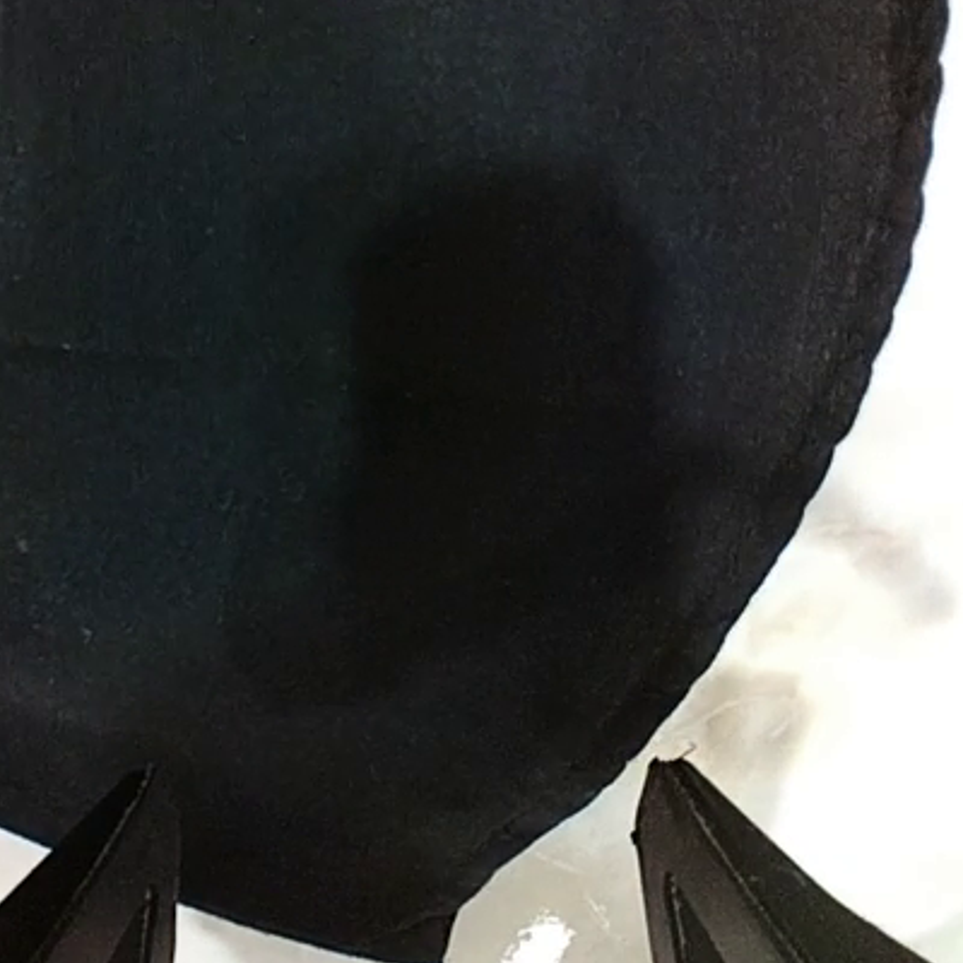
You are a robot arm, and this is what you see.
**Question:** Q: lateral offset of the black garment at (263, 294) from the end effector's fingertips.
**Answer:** left by 18 mm

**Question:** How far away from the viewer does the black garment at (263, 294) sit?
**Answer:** 104 mm

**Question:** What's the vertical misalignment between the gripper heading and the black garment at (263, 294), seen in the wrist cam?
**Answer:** up by 54 mm

